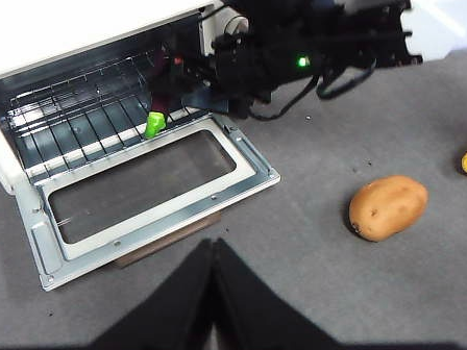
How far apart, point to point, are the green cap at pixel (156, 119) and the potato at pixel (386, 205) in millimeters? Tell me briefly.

About 278 mm apart.

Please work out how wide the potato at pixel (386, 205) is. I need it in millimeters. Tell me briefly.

It's about 61 mm across.

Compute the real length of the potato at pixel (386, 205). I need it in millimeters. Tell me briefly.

That's around 92 mm.

